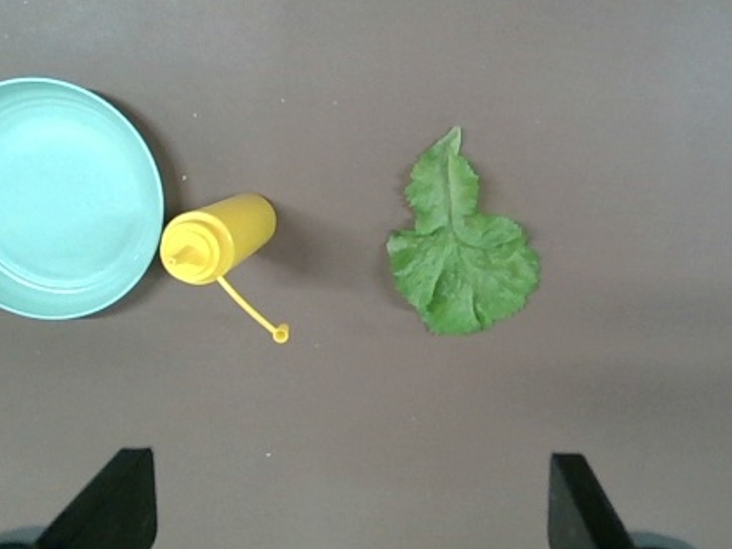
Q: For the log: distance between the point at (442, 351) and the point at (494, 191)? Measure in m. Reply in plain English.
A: Around 0.145 meters.
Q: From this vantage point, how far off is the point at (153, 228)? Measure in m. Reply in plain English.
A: Looks like 0.561 meters.
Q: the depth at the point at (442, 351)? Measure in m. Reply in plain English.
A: Roughly 0.587 meters from the viewpoint.
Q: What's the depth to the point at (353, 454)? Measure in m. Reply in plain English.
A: Roughly 0.615 meters.
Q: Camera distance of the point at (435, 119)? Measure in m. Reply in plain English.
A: I'd estimate 0.541 meters.
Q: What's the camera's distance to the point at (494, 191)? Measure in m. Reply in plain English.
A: Looks like 0.551 meters.
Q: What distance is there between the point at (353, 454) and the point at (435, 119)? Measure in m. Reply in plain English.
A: 0.304 meters or so.
